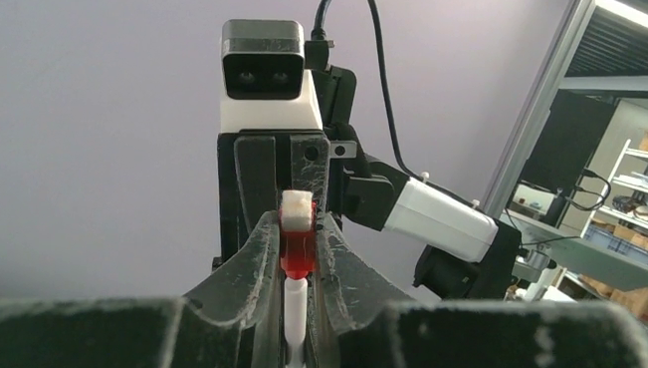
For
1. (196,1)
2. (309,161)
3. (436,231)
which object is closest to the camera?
(309,161)

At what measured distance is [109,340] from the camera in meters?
0.03

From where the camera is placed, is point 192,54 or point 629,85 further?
point 629,85

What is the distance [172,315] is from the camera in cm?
3.7

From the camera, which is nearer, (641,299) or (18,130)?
(18,130)

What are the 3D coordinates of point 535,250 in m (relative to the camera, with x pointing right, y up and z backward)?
(0.468, -0.148, -0.974)

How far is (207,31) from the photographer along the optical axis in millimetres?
685

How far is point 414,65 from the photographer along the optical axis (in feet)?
2.43

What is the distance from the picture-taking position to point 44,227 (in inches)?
28.27

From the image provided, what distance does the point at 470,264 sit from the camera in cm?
50.3

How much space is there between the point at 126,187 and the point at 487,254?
578mm

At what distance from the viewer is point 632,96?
453.6 cm

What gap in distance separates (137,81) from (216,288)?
69.5 cm

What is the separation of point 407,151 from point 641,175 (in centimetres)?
443.0

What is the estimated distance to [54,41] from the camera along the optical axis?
656 mm

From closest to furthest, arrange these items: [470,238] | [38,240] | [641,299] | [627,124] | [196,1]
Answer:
1. [470,238]
2. [196,1]
3. [38,240]
4. [641,299]
5. [627,124]

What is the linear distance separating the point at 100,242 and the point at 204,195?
20.3 centimetres

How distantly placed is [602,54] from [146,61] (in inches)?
192.59

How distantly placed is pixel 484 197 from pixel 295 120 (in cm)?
65.4

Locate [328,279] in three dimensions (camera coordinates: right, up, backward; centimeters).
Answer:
(0.1, -2.0, -9.0)

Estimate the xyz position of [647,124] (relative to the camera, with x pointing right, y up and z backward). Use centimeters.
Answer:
(322.2, 59.9, -437.1)

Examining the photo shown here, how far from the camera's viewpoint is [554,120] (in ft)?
3.00

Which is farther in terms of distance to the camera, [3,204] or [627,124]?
[627,124]
